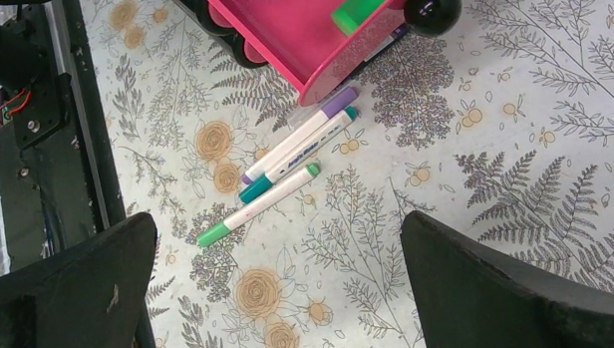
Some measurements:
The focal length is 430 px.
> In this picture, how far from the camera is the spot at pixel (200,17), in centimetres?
31.7 centimetres
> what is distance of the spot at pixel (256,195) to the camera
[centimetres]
37.2 centimetres
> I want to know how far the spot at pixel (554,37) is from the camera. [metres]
0.334 metres
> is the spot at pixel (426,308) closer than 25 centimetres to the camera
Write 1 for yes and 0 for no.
1
